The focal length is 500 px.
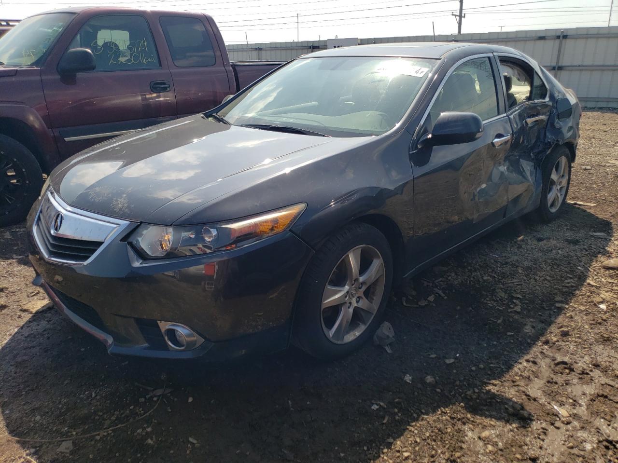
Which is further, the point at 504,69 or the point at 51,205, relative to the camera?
the point at 504,69

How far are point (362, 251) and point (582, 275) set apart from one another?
2.06 metres

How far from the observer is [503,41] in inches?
700

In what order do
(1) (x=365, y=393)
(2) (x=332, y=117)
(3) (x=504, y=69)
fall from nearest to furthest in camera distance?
(1) (x=365, y=393)
(2) (x=332, y=117)
(3) (x=504, y=69)

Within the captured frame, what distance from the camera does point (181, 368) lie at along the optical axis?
2.26m

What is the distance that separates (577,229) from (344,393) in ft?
10.8

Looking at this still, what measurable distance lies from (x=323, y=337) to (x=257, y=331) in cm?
41

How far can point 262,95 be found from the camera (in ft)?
12.3

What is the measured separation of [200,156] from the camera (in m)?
2.67

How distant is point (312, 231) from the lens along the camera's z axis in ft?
7.53

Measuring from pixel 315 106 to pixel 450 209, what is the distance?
1120mm

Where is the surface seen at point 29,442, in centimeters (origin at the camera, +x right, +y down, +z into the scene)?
(-121, 91, 214)

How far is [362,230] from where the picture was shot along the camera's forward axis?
2559mm

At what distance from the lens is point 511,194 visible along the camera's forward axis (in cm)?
381

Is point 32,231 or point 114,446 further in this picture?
point 32,231

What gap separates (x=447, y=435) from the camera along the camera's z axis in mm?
2207

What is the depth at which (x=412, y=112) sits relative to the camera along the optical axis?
2.96 meters

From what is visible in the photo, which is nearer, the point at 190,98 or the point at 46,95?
the point at 46,95

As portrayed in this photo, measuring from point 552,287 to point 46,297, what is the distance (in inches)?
139

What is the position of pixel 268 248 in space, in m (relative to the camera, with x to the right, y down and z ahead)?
(-0.18, 0.07, 2.16)

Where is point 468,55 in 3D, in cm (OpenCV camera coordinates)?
(114, -126, 354)

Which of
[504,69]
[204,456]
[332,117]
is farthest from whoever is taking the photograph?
[504,69]

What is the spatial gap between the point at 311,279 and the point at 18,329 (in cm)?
191
